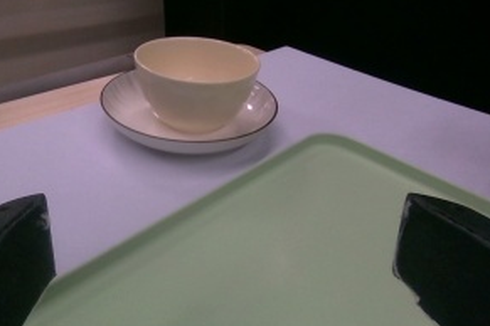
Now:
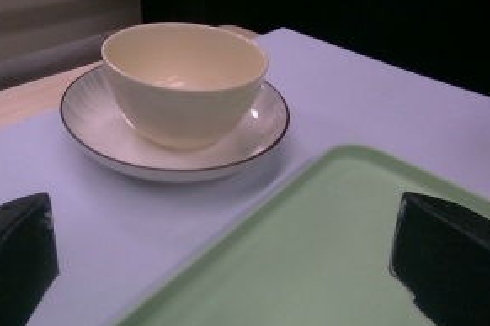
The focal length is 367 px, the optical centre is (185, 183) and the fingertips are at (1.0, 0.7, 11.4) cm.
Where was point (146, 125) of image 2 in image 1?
[166, 112]
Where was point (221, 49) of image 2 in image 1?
[224, 56]
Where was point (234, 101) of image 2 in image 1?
[232, 93]
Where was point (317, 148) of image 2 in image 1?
[300, 136]
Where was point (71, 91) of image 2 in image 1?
[108, 88]
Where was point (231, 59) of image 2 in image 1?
[231, 63]
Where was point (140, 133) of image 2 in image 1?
[162, 120]
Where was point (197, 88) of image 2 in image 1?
[204, 81]
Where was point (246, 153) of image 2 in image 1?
[241, 133]
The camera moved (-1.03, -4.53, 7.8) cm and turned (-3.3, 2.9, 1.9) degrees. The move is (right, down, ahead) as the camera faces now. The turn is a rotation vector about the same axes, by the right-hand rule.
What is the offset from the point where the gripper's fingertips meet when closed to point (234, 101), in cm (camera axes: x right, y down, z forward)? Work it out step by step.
Match in image 1: (232, 93)
Lens distortion: small
Without the rotation = (232, 93) rotated by (3.3, -2.9, -1.9) degrees = (210, 70)
Shift in y = 70 - 101 = -31 px
Pixels from centre = 70 - 183 = -113 px
Depth = (focal length · move down - pixels from centre · move ahead) / shift = (367 · (-4.53) - (-113) · 7.8) / (-31) = (-1662.51 - (-881.4)) / (-31) = -781.11 / (-31) = 25.2 cm
Right of the camera = (x - centre x) · depth / focal length = (234 - 185) · 25.2 / 367 = 3.4 cm
Down from the camera = (y - centre y) · depth / focal length = (101 - 183) · 25.2 / 367 = -5.6 cm
Offset = (right, down, depth) - fingertips = (3.4, -5.6, 25.2) - (1.0, 0.7, 11.4) = (2.4, -6.3, 13.8) cm
Between the fingers? no
